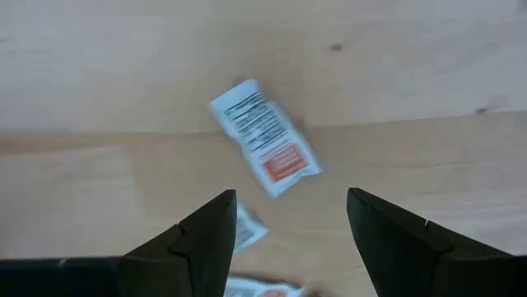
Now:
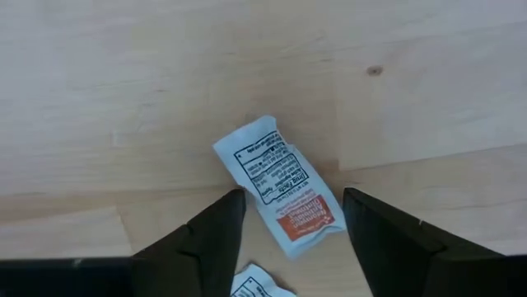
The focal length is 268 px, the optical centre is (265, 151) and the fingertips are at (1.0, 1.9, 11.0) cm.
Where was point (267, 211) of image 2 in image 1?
[251, 157]
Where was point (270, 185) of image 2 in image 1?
[254, 136]
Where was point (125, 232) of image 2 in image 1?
[128, 168]
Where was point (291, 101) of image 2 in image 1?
[271, 68]
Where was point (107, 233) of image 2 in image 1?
[112, 168]
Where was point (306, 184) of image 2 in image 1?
[283, 135]
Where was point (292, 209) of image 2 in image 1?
[272, 155]
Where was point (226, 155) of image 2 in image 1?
[218, 111]
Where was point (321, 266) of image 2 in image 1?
[294, 205]
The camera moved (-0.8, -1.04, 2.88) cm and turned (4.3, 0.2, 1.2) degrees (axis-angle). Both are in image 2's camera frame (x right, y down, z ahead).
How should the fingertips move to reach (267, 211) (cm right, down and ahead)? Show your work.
Same point in image 1: (251, 157)
Lens distortion: small
With the camera's turn undone = (251, 157) rotated by (-4.3, -0.2, -1.2) degrees = (250, 178)
Disparity in y = 178 − 211 = -33 px
Pixels from centre = 178 − 151 = 27 px
Depth = (focal length × move down − pixels from centre × move ahead) ÷ disparity = (268 × (-1.04) − 27 × 2.88) ÷ (-33) = (-278.72 − 77.76) ÷ (-33) = -356.48 ÷ (-33) = 10.8 cm
Right of the camera = (x − centre x) × depth ÷ focal length = (267 − 265) × 10.8 ÷ 268 = 0.1 cm
Down from the camera = (y − centre y) × depth ÷ focal length = (211 − 151) × 10.8 ÷ 268 = 2.4 cm
Offset = (right, down, depth) − fingertips = (0.1, 2.4, 10.8) − (1.0, 1.9, 11.0) = (-0.9, 0.5, -0.2) cm
Between the fingers? yes
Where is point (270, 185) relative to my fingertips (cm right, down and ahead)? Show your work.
Same point in image 1: (254, 136)
Lens distortion: small
With the camera's turn undone = (254, 136) rotated by (-4.3, -0.2, -1.2) degrees = (253, 156)
Disparity in y = 156 − 185 = -29 px
Pixels from centre = 156 − 151 = 5 px
Depth = (focal length × move down − pixels from centre × move ahead) ÷ disparity = (268 × (-1.04) − 5 × 2.88) ÷ (-29) = (-278.72 − 14.4) ÷ (-29) = -293.12 ÷ (-29) = 10.1 cm
Right of the camera = (x − centre x) × depth ÷ focal length = (270 − 265) × 10.1 ÷ 268 = 0.2 cm
Down from the camera = (y − centre y) × depth ÷ focal length = (185 − 151) × 10.1 ÷ 268 = 1.3 cm
Offset = (right, down, depth) − fingertips = (0.2, 1.3, 10.1) − (1.0, 1.9, 11.0) = (-0.8, -0.6, -0.9) cm
Between the fingers? yes
